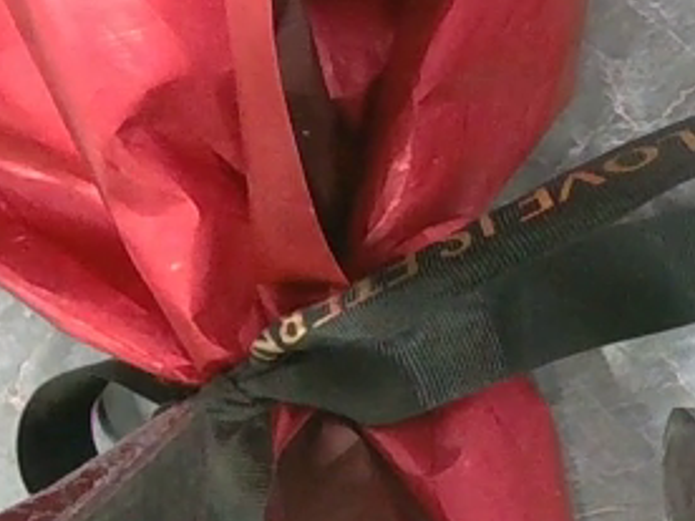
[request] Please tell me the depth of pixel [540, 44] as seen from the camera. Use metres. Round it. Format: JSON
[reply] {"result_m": 0.18}
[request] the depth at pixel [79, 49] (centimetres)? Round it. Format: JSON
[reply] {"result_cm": 18}
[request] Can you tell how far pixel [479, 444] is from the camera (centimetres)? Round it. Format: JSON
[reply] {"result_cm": 20}
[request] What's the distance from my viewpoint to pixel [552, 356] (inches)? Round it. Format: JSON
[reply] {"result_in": 8}
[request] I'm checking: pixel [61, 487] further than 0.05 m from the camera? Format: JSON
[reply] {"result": true}
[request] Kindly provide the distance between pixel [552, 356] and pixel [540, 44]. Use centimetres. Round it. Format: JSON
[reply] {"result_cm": 6}
